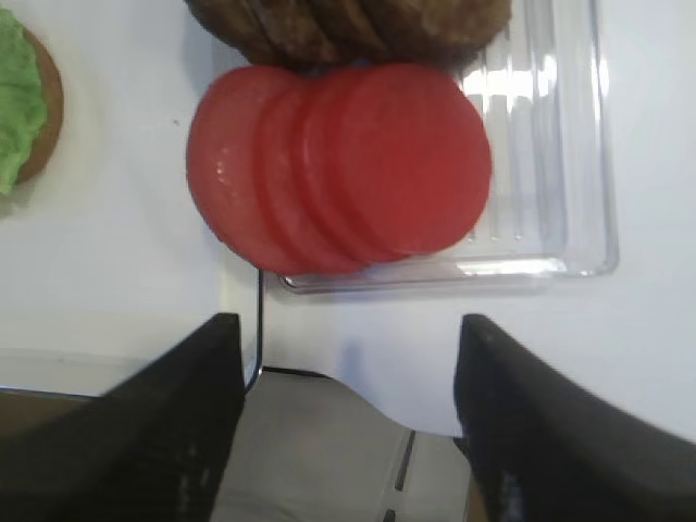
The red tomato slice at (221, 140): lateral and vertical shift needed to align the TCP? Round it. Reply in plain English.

Move the gripper 2 inches left and 1 inch up.

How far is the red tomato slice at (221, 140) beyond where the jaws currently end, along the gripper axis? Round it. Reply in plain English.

Something like 3 inches.

